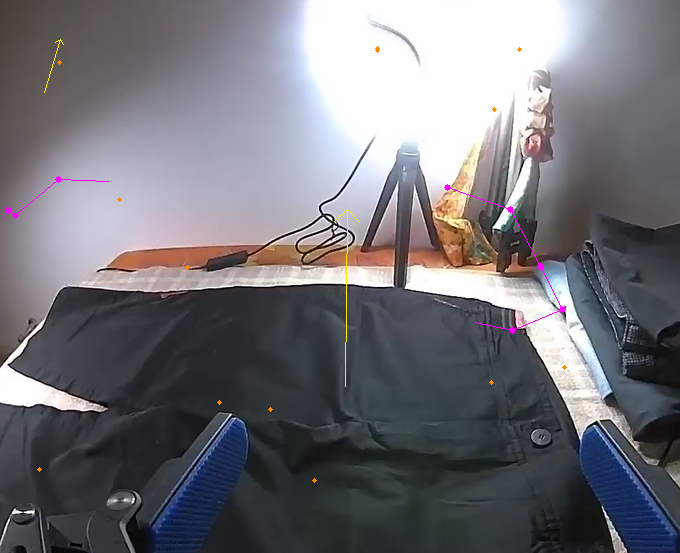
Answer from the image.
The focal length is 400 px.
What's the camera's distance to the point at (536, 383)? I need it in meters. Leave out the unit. 0.346
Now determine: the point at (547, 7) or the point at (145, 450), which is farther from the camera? point at (547, 7)
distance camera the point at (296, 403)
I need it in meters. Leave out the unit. 0.355
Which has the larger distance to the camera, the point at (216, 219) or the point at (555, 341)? point at (216, 219)
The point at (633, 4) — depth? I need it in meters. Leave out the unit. 0.432
